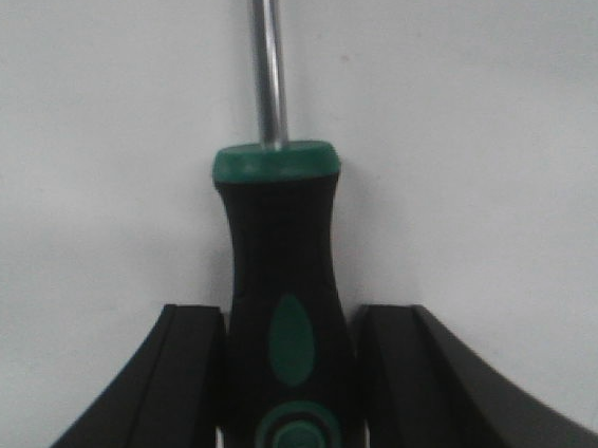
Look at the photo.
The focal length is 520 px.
### How far does the camera sit from the thin silver steel shaft at <269, 75> in cm? Round it.
11

### How far is the thin silver steel shaft at <269, 75> to the white table at <507, 129> in cm? Round it.
6

### Need depth of the white table at <507, 129> from the camera. Give it in cm. Round it.
13

### Report the depth value at pixel <188, 2>. Give it in cm. Round it.
12

### Is pixel <410, 50> more distant from the camera than 5 centimeters?
Yes.

### So how far away from us is pixel <245, 282> in this picture in cm? Round it.
10

### what is distance of pixel <317, 246> to the camera
Give it in cm. Round it.
10

### What is the true 3D distance from pixel <317, 246> to pixel <188, 2> in cm? Round it.
7

